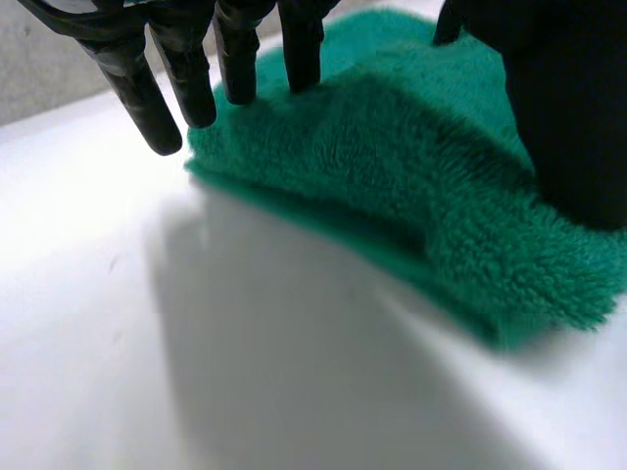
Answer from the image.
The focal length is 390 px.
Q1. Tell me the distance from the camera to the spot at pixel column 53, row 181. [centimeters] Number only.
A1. 38.5

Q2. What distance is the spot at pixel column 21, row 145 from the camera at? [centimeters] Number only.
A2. 46.1

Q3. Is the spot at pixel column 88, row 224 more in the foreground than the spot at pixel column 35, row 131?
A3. yes

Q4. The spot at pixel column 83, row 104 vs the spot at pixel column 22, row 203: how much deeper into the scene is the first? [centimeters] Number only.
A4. 17.5

